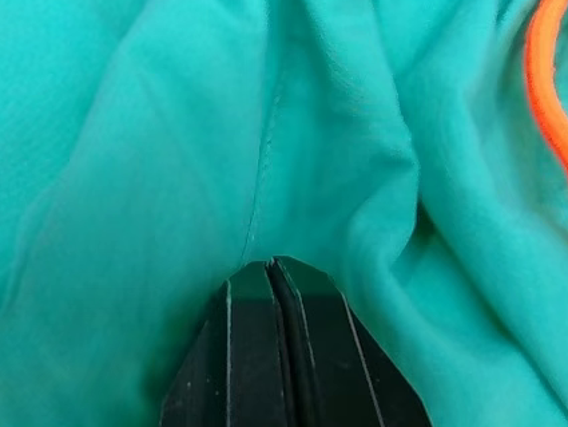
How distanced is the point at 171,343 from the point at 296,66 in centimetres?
5.7

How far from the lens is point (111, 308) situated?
79 mm

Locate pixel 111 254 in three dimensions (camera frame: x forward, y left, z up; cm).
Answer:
(8.0, 2.7, -0.6)

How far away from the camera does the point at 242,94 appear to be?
3.76 inches

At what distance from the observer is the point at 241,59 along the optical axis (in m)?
0.096

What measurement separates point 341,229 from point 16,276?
0.179ft

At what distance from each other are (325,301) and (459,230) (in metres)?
0.033

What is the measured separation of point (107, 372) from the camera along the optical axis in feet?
0.252

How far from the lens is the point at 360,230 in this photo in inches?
3.66

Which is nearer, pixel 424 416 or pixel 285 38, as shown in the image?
pixel 424 416

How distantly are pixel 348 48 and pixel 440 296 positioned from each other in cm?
4.8

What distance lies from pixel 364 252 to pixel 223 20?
49 mm

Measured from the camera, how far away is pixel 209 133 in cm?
9.2

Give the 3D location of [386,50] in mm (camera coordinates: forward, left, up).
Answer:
(107, -20, 33)

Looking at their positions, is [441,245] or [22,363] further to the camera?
[441,245]

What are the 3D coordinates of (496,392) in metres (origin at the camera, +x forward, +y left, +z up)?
(0.088, -0.035, -0.029)

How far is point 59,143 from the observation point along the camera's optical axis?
0.280 ft

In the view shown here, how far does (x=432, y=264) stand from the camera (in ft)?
0.325

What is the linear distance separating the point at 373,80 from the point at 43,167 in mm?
60

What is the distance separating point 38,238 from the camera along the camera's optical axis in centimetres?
7.6
